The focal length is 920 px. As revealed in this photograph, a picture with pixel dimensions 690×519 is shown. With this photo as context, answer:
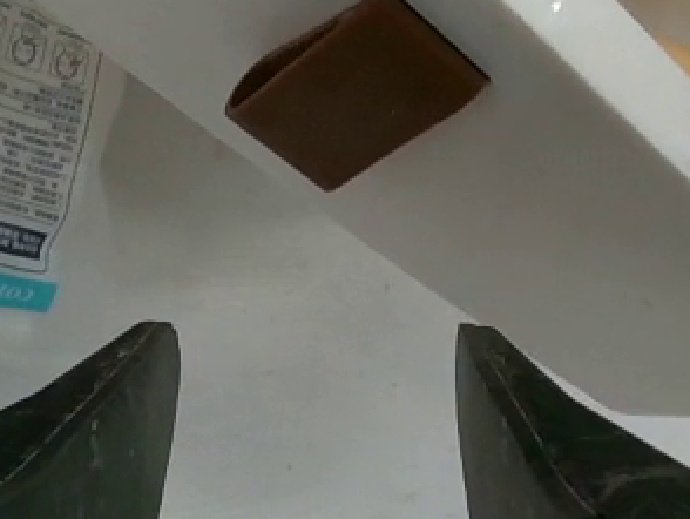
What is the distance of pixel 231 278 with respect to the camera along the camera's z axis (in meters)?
0.334

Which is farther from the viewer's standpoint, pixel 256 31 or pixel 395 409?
pixel 395 409

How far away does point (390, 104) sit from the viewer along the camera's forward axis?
0.125 meters

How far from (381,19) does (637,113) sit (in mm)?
35

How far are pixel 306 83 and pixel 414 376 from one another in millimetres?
262

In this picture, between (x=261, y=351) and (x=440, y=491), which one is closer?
(x=261, y=351)

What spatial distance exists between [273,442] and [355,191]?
19.1 centimetres

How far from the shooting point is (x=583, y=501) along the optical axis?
3.08 inches

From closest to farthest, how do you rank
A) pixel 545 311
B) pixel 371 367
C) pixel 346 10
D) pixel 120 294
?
pixel 346 10 → pixel 545 311 → pixel 120 294 → pixel 371 367

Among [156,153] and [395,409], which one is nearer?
[156,153]

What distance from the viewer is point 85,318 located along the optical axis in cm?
30.0

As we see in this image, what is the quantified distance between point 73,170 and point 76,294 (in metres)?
0.037

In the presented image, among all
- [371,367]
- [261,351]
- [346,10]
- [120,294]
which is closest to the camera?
[346,10]

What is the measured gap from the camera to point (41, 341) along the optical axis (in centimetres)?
26.5

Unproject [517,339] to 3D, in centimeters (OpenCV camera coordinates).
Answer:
(3.7, 1.7, 19.7)

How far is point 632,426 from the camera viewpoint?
0.446 m

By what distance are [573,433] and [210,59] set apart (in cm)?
8.1

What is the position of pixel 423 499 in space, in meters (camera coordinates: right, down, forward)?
(0.032, 0.096, 0.370)

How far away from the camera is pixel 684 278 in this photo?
14.8cm

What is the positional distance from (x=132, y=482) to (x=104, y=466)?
0.014 meters

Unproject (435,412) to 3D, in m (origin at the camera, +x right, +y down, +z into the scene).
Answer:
(0.037, 0.062, 0.380)

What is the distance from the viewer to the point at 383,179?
0.509 ft

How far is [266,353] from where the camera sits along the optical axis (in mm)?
338
